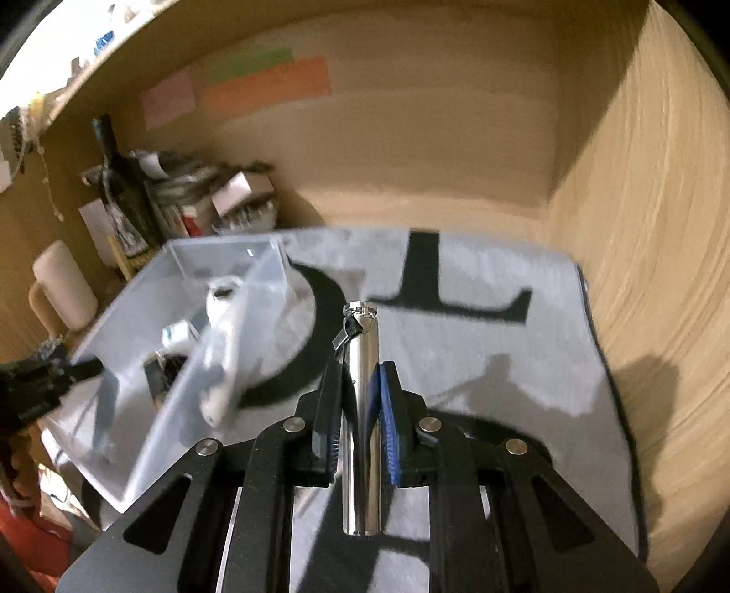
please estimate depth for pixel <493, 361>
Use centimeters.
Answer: Around 21.8 cm.
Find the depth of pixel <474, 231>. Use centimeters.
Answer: Around 40.0 cm.
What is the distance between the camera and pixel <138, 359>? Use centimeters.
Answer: Around 23.9 cm.
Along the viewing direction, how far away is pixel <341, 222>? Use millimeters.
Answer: Around 444 mm.
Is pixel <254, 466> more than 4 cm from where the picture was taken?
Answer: Yes.
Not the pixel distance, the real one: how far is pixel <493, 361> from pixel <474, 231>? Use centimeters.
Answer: Around 25.1 cm.
